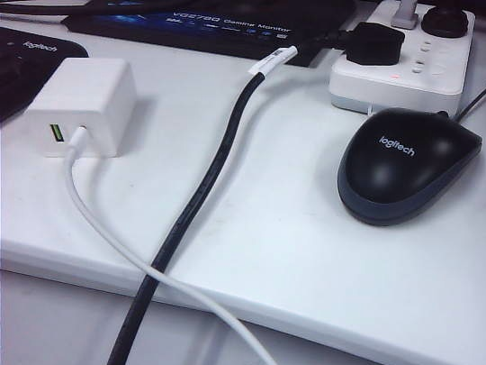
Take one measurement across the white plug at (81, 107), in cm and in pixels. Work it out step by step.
Physical size ~ 6.5 cm
Endpoints: (29, 107), (133, 107)
Size in the image = 133 - 29 = 104 px
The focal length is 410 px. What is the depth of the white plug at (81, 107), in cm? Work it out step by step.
Distance = focal length * physical size / size in the image = 410 * 6.5 / 104 = 25.6 cm
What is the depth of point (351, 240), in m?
0.214
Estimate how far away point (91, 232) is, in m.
0.205
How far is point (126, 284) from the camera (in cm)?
20.0
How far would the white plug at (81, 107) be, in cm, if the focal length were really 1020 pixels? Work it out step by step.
Distance = focal length * physical size / size in the image = 1020 * 6.5 / 104 = 63.8 cm
